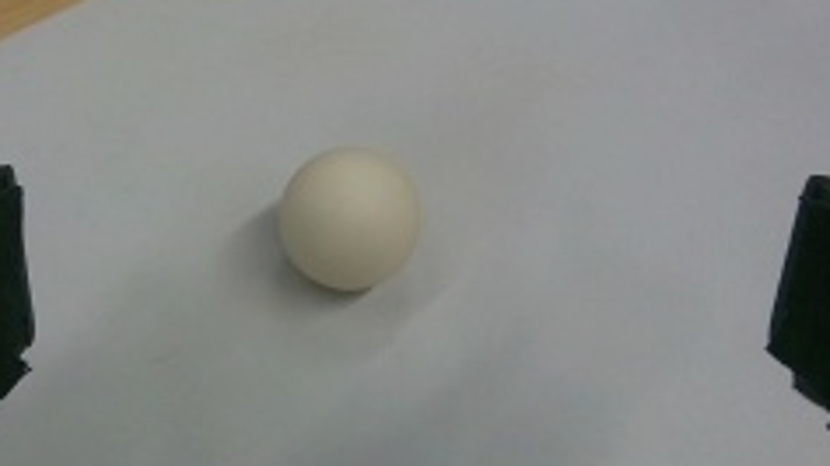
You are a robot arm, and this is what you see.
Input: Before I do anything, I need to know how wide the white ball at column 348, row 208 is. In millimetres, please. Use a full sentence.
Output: From the image, the width of the white ball at column 348, row 208 is estimated at 38 mm.
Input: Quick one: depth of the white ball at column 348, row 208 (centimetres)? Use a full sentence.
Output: Looking through the camera, the white ball at column 348, row 208 is about 20 cm away.
